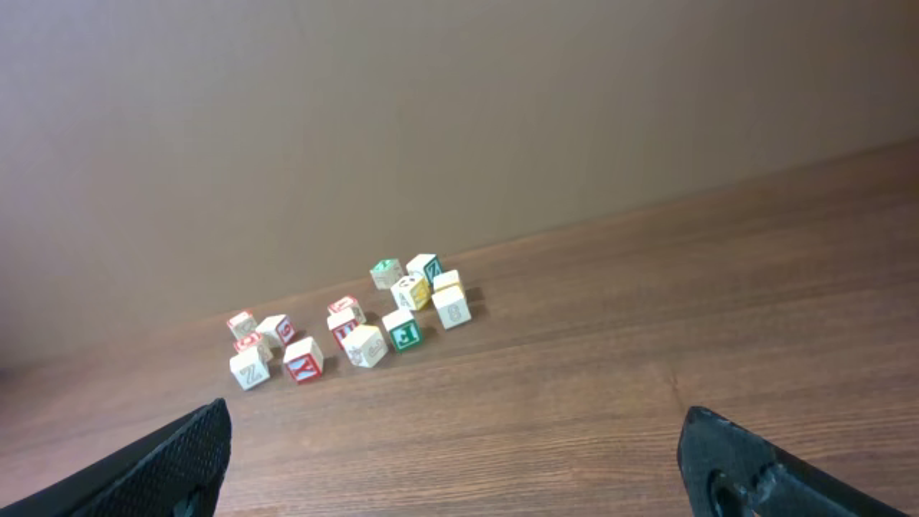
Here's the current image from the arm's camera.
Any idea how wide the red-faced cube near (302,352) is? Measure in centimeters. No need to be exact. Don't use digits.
Four centimetres.
